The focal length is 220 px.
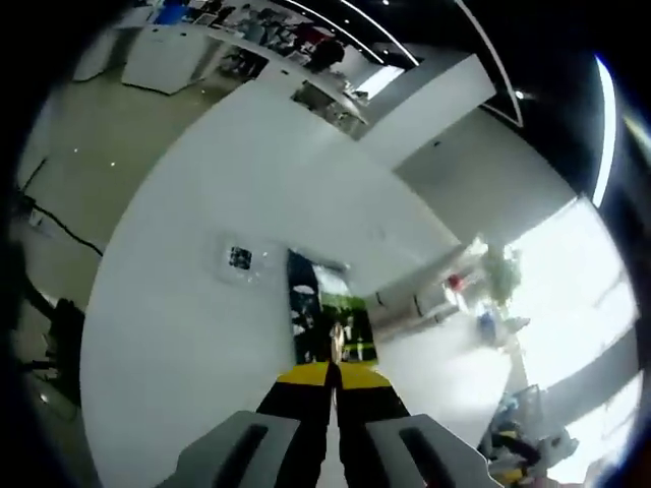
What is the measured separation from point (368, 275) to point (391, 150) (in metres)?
2.505

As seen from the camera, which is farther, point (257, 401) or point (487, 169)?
point (487, 169)

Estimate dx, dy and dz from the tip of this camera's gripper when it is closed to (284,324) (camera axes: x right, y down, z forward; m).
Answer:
(-0.049, 0.010, 0.082)

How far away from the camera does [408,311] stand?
0.235 metres

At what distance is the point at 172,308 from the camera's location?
0.137 meters

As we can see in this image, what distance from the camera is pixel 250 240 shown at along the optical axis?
0.229 metres

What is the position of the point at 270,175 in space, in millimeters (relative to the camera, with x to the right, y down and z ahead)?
(-105, -142, 310)

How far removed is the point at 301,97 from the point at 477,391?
10.625 feet

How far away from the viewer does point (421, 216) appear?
902 mm

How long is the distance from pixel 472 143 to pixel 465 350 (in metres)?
3.028

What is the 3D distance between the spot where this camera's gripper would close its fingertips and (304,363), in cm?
8.8

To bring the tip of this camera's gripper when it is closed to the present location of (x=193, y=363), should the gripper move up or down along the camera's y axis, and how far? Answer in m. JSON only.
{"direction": "down", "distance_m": 0.027}

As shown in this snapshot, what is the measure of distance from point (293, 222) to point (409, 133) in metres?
2.537

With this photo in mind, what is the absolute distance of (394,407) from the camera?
6.6 cm

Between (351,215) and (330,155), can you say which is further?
(330,155)

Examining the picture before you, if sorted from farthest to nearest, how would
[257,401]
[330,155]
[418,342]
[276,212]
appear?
[330,155], [418,342], [276,212], [257,401]

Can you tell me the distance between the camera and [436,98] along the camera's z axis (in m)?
1.676

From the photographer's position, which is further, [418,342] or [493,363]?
[493,363]

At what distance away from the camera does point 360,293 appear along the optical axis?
313 millimetres

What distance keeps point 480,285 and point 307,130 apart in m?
1.068

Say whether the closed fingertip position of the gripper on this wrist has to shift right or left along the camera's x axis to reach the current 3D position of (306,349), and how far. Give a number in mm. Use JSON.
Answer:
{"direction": "left", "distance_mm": 27}

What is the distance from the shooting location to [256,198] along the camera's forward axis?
0.875ft

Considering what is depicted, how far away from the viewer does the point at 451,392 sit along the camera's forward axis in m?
0.356

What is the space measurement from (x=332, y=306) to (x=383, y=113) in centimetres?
251.9

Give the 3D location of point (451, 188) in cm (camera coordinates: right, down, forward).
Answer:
(153.5, -101.8, 244.8)

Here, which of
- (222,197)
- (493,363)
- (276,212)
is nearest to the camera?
(222,197)

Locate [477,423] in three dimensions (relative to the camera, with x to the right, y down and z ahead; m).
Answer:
(0.400, 0.448, 0.381)
